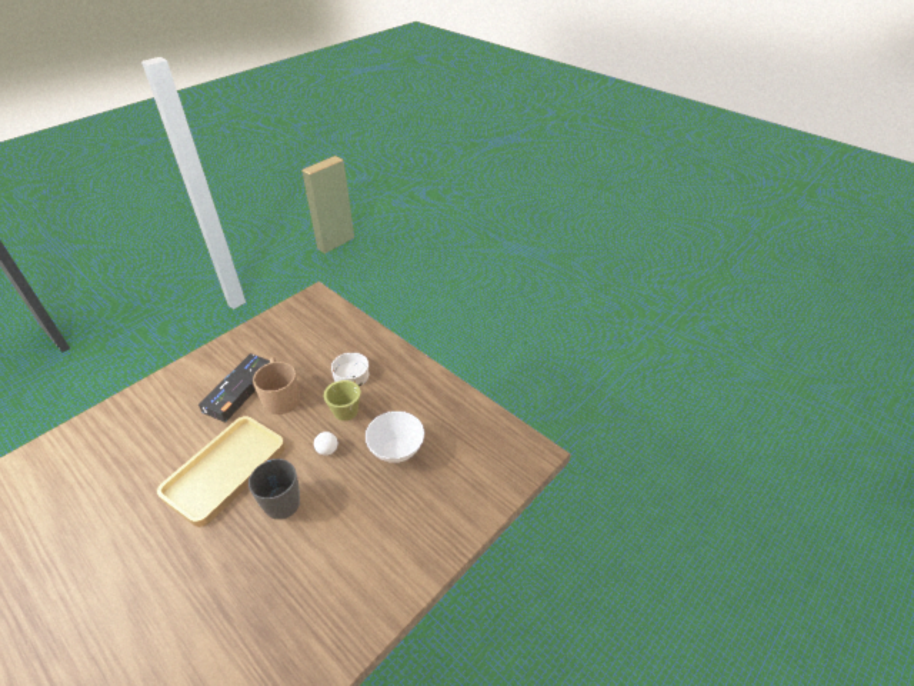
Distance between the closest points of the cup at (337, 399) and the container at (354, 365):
3.0 centimetres
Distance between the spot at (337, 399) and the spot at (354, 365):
11.3 centimetres
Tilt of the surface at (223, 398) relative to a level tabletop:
1°
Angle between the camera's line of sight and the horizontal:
44°
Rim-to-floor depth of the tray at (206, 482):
1.6 centimetres
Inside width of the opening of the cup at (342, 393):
6.2 centimetres
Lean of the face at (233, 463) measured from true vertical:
90°
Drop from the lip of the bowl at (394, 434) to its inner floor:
5.0 centimetres
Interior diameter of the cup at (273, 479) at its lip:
7.4 centimetres
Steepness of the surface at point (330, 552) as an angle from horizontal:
0°
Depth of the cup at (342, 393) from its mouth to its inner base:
5.2 centimetres
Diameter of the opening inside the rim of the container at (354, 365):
7.5 centimetres
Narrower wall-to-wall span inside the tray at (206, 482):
10.7 centimetres
